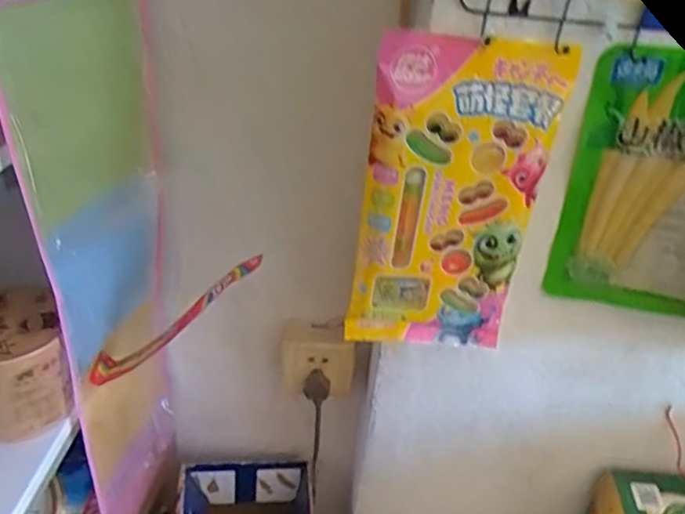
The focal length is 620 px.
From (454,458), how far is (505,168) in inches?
16.20

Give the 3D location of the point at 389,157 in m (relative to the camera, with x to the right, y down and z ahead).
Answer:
(0.038, -0.080, 0.496)

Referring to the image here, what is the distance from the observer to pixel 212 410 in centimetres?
87.9

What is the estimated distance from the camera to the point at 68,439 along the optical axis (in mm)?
625

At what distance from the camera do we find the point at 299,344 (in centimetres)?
73.0

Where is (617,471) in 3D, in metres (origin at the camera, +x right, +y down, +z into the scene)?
(0.322, 0.251, 0.728)

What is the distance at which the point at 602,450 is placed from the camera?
720mm

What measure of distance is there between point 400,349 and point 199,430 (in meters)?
0.385

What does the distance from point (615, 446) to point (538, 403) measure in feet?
0.365

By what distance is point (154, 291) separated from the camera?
692 millimetres

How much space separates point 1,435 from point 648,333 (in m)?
0.649

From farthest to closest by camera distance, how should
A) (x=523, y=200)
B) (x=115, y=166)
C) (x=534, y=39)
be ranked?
(x=115, y=166), (x=523, y=200), (x=534, y=39)

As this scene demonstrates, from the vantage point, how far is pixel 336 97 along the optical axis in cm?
71.6

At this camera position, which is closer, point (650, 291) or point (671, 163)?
point (671, 163)

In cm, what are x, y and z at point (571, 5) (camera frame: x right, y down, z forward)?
(16.6, -18.2, 44.9)

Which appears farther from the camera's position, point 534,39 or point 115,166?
point 115,166

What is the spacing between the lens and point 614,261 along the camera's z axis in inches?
22.18

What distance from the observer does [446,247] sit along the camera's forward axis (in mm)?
549

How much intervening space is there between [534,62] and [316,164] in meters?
0.345

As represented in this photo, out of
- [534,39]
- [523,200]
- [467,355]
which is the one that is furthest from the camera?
[467,355]

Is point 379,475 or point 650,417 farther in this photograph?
point 379,475

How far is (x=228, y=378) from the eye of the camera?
0.860 m

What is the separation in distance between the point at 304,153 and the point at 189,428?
0.431 meters
